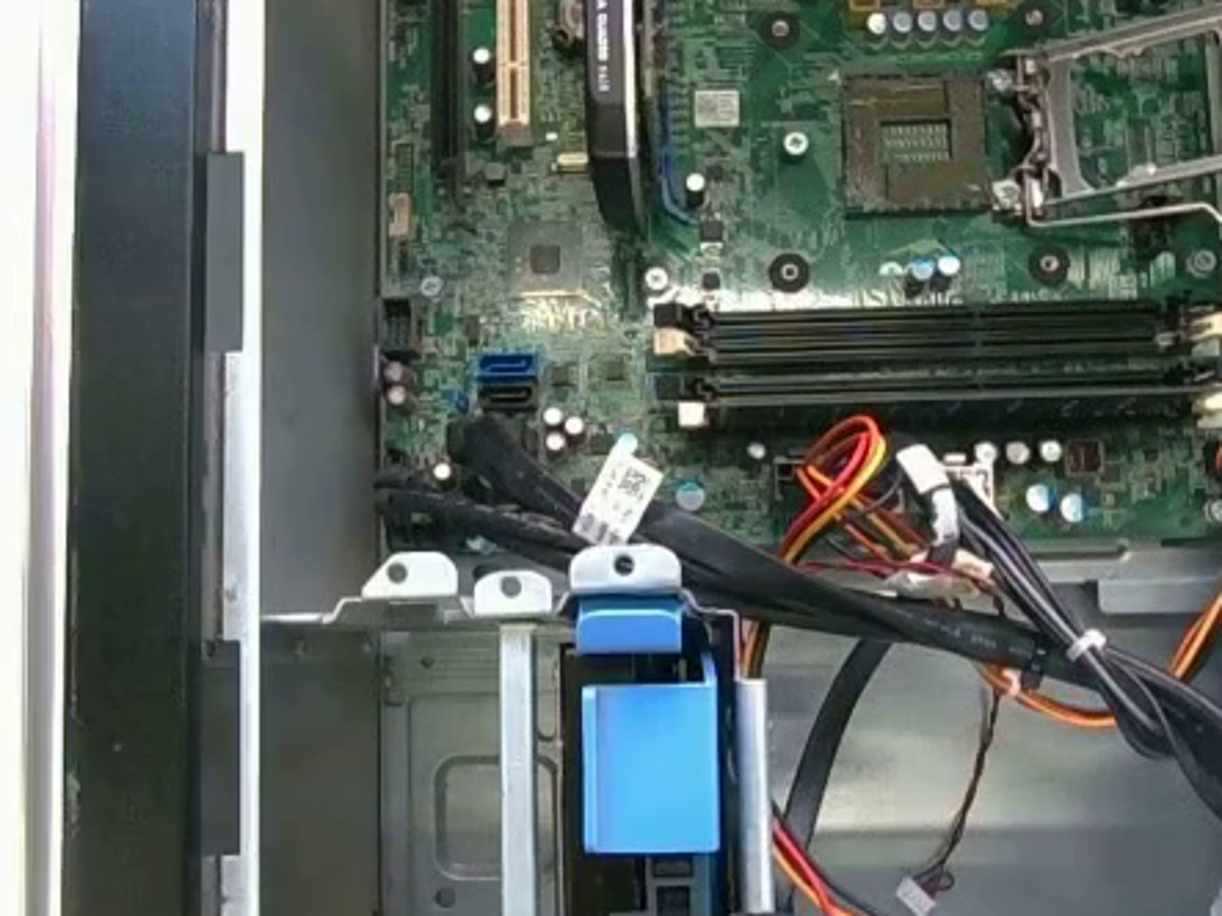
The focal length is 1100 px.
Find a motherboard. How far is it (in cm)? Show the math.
Location: (762, 158)
Opposite edges: (385, 202), (1221, 208)
Span in the image = √((1221 - 385)² + (208 - 202)²) = 836 px
Actual span ≈ 23.4 cm
Distance = focal length × actual span / span in the image = 1100 × 23.4 / 836 = 30.8 cm
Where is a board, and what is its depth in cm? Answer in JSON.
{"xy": [506, 257], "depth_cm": 32.2}
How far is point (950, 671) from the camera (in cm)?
32.4
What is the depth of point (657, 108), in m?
0.302
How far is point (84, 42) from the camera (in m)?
0.166
